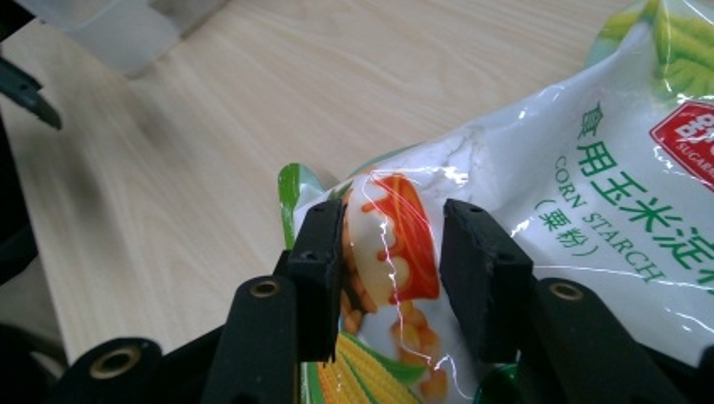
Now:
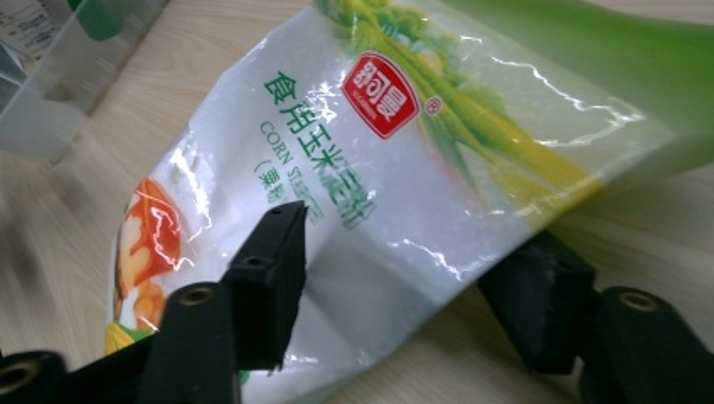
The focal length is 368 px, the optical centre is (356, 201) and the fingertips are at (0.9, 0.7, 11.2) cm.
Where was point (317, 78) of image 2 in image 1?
[622, 118]
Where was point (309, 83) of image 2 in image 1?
[613, 122]
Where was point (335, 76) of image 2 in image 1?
[642, 119]
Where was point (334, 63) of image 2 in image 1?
[640, 103]
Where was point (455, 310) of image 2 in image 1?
out of view
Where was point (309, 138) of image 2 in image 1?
[607, 185]
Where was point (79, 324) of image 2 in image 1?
[163, 278]
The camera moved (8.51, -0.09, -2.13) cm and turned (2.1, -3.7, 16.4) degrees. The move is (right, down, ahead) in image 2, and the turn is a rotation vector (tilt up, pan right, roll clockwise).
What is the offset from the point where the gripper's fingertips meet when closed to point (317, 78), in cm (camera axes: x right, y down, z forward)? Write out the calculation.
Match in image 1: (622, 118)
Lens distortion: small
With the camera's turn undone = (622, 118) rotated by (-2.1, 3.7, -16.4) degrees = (622, 51)
Disparity in x = 622 - 317 = 305 px
Pixels from centre = 622 - 356 = 266 px
Depth = (focal length * move right - pixels from centre * move ahead) / disparity = (368 * 8.51 - 266 * (-2.13)) / 305 = (3131.68 - (-566.58)) / 305 = 3698.26 / 305 = 12.1 cm
Right of the camera = (x - centre x) * depth / focal length = (317 - 356) * 12.1 / 368 = -1.3 cm
Down from the camera = (y - centre y) * depth / focal length = (78 - 201) * 12.1 / 368 = -4.0 cm
From the fingertips = (right, down, depth) - fingertips = (-1.3, -4.0, 12.1) - (0.9, 0.7, 11.2) = (-2.2, -4.7, 0.9) cm
Between the fingers? no
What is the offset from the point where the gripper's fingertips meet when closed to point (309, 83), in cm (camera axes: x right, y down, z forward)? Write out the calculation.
Match in image 1: (613, 122)
Lens distortion: small
With the camera's turn undone = (613, 122) rotated by (-2.1, 3.7, -16.4) degrees = (614, 58)
Disparity in x = 614 - 309 = 305 px
Pixels from centre = 614 - 356 = 258 px
Depth = (focal length * move right - pixels from centre * move ahead) / disparity = (368 * 8.51 - 258 * (-2.13)) / 305 = (3131.68 - (-549.54)) / 305 = 3681.22 / 305 = 12.1 cm
Right of the camera = (x - centre x) * depth / focal length = (309 - 356) * 12.1 / 368 = -1.5 cm
Down from the camera = (y - centre y) * depth / focal length = (83 - 201) * 12.1 / 368 = -3.9 cm
From the fingertips = (right, down, depth) - fingertips = (-1.5, -3.9, 12.1) - (0.9, 0.7, 11.2) = (-2.4, -4.6, 0.9) cm
Between the fingers? no
